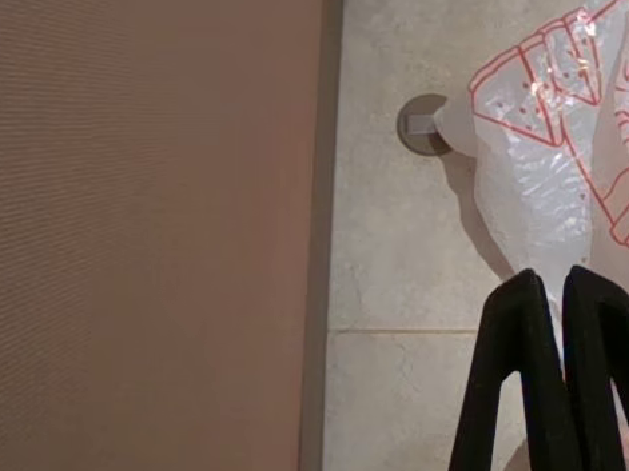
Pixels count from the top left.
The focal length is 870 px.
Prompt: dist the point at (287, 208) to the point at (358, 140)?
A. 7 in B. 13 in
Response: A.

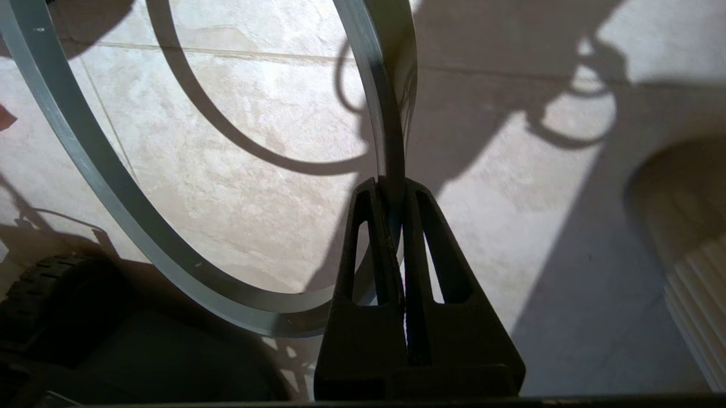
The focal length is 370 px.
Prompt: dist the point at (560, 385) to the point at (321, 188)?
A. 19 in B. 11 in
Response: A.

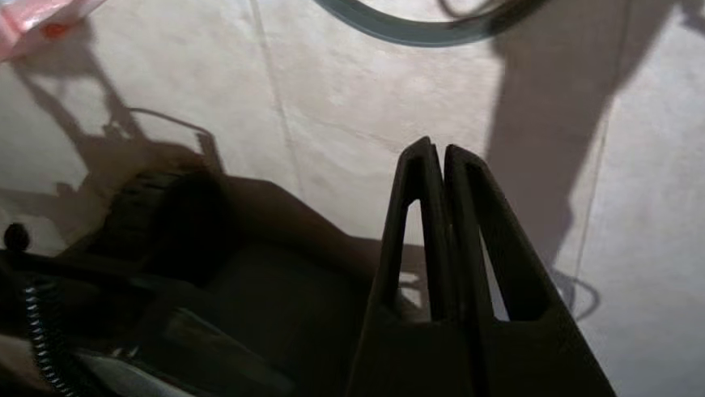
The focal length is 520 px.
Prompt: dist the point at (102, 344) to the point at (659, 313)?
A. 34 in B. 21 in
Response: B.

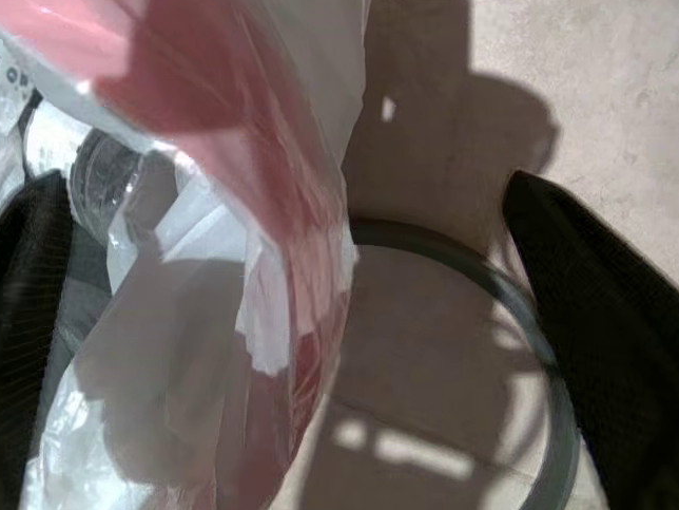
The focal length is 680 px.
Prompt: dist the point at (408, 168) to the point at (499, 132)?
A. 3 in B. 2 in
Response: B.

